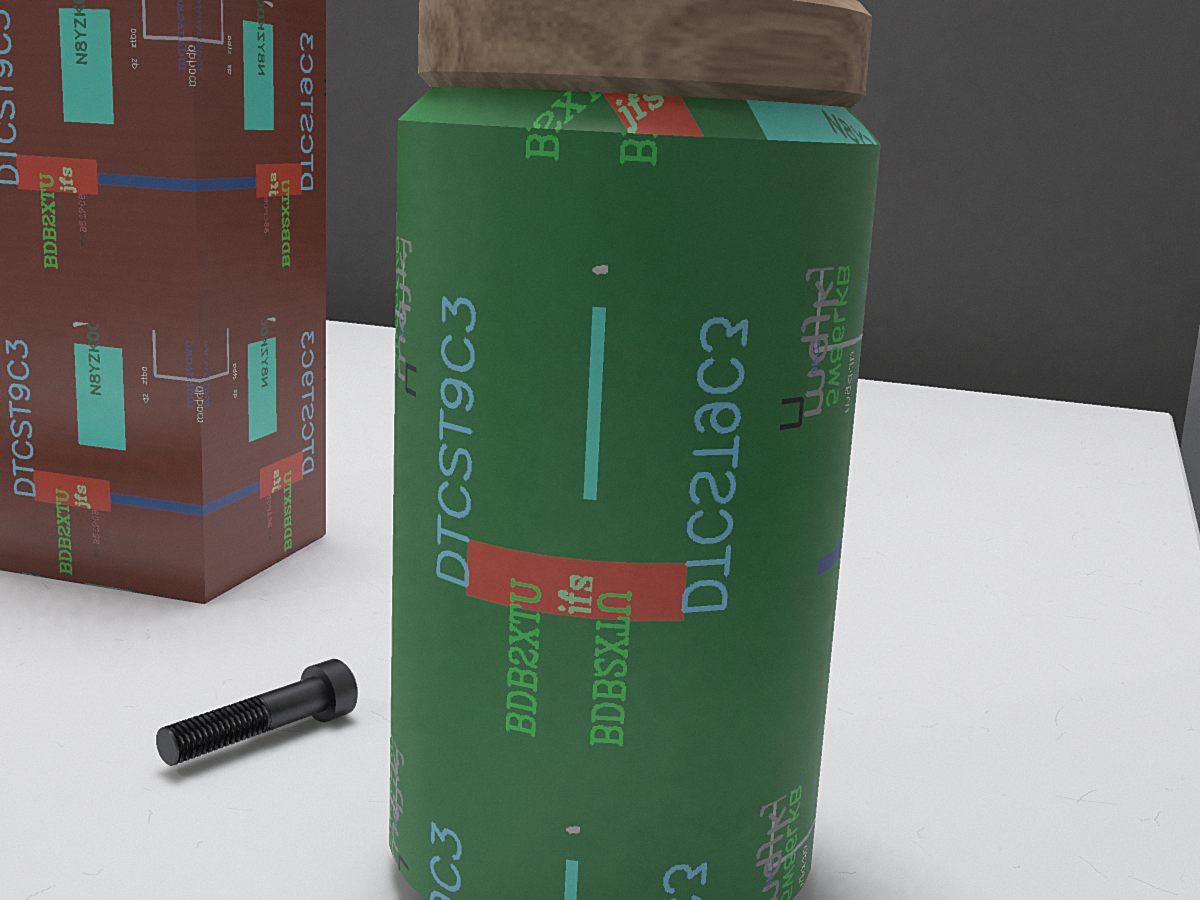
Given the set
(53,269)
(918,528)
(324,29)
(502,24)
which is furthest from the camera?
(918,528)

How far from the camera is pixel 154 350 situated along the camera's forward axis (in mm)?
336

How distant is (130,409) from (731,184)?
21.7cm

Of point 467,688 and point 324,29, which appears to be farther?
point 324,29

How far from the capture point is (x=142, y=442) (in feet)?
1.126

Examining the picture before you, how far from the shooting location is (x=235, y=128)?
33.6 cm

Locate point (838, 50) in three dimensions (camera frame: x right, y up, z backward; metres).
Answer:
(0.033, 0.055, -0.184)

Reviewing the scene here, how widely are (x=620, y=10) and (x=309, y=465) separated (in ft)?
0.811

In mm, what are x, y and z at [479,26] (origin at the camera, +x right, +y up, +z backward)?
(-16, 57, -180)

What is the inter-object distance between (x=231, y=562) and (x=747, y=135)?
230 mm

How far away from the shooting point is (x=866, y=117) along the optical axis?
2.435ft

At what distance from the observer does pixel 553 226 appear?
0.580ft

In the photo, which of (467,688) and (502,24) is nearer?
(502,24)

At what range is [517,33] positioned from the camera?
0.177 metres

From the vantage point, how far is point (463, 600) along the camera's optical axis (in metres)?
0.195

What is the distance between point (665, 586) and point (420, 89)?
69.9 centimetres

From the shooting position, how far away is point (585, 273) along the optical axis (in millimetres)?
177
